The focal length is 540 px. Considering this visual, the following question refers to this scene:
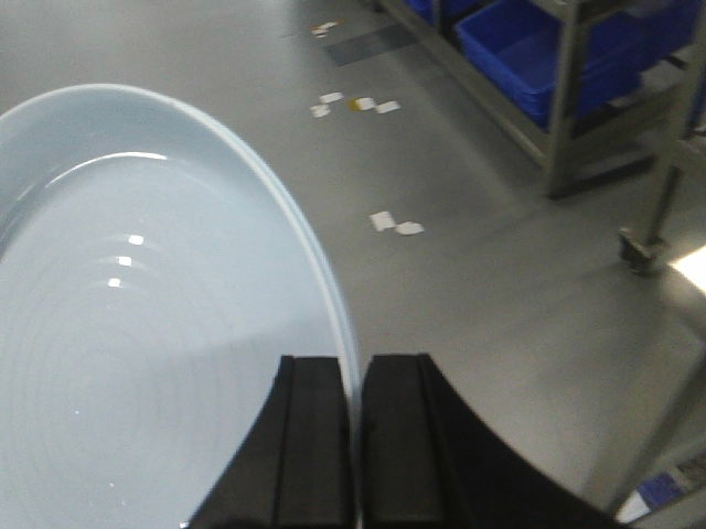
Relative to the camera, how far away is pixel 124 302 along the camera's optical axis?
173 mm

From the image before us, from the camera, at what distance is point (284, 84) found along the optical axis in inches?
79.65

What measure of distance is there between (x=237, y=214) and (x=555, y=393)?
1139 millimetres

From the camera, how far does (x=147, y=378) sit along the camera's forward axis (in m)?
0.168

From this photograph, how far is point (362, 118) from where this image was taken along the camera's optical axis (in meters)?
1.821

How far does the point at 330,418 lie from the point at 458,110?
1.812m

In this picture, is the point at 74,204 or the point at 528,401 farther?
the point at 528,401

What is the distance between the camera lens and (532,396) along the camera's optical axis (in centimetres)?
115.3

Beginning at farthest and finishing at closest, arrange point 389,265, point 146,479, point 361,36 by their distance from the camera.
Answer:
point 361,36 → point 389,265 → point 146,479

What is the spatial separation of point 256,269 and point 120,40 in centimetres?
289.6

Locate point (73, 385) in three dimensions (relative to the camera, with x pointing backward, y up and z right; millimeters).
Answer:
(-176, -44, -89)

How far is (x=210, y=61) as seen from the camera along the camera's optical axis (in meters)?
2.311

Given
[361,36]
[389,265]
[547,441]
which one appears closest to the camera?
[547,441]

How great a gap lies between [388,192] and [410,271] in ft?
0.987

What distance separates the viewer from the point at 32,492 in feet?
0.560

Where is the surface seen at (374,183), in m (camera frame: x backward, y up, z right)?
(-1.598, 0.185, 0.065)

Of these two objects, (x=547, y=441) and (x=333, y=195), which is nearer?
(x=547, y=441)

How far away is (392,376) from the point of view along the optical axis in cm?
10.5

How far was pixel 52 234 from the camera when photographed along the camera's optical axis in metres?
0.185

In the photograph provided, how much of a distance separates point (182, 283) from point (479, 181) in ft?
4.933

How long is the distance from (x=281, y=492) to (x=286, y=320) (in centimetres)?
7.4

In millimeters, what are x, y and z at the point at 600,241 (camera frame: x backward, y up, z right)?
(-1376, 11, 622)

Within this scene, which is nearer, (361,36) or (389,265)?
(389,265)
